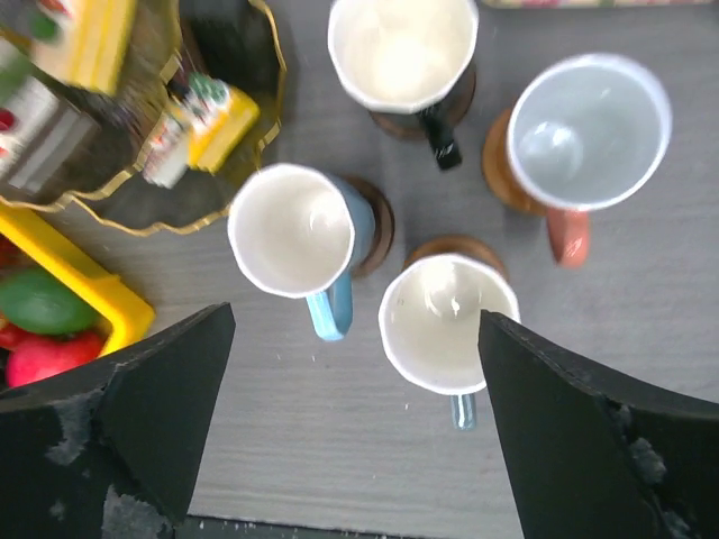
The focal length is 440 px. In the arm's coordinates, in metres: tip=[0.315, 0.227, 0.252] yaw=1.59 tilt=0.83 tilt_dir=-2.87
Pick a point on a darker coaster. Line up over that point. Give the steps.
Darker coaster: pixel (383, 238)
Going straight down, the gripper lands at: (410, 283)
Offset right in the picture ~ -0.037 m
Offset up in the picture ~ 0.027 m
Picture right, in the arm's axes = (cos(yaw), sin(yaw)) = (cos(1.59), sin(1.59)) = (-0.019, 1.000)
Picture up, in the arm's axes = (-sin(yaw), cos(yaw)) = (-1.000, -0.019)
Move = offset right * picture right + offset up * picture up = -0.037 * (-0.019, 1.000) + 0.027 * (-1.000, -0.019) = (-0.026, -0.038) m
Goal = tip + move = (0.315, 0.227) + (-0.026, -0.038) = (0.289, 0.189) m
Distance to move = sqrt((-0.026)**2 + (-0.038)**2) = 0.046 m
Lined up to begin with (within 0.02 m)? 0.046 >= 0.02, so no
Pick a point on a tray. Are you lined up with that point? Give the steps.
Tray: pixel (140, 208)
Going straight down, the gripper lands at: (410, 283)
Offset right in the picture ~ -0.255 m
Offset up in the picture ~ 0.053 m
Picture right, in the arm's axes = (cos(yaw), sin(yaw)) = (cos(1.59), sin(1.59)) = (-0.019, 1.000)
Picture up, in the arm's axes = (-sin(yaw), cos(yaw)) = (-1.000, -0.019)
Move = offset right * picture right + offset up * picture up = -0.255 * (-0.019, 1.000) + 0.053 * (-1.000, -0.019) = (-0.048, -0.256) m
Goal = tip + move = (0.315, 0.227) + (-0.048, -0.256) = (0.267, -0.029) m
Distance to move = sqrt((-0.048)**2 + (-0.256)**2) = 0.260 m
Lined up (within 0.02 m)? 0.260 >= 0.02, so no
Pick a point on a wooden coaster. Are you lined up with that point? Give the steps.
Wooden coaster: pixel (502, 184)
Going straight down, the gripper lands at: (410, 283)
Offset right in the picture ~ 0.057 m
Offset up in the picture ~ 0.070 m
Picture right, in the arm's axes = (cos(yaw), sin(yaw)) = (cos(1.59), sin(1.59)) = (-0.019, 1.000)
Picture up, in the arm's axes = (-sin(yaw), cos(yaw)) = (-1.000, -0.019)
Move = offset right * picture right + offset up * picture up = 0.057 * (-0.019, 1.000) + 0.070 * (-1.000, -0.019) = (-0.071, 0.056) m
Goal = tip + move = (0.315, 0.227) + (-0.071, 0.056) = (0.244, 0.283) m
Distance to move = sqrt((-0.071)**2 + 0.056**2) = 0.090 m
Lined up (within 0.02 m)? 0.090 >= 0.02, so no
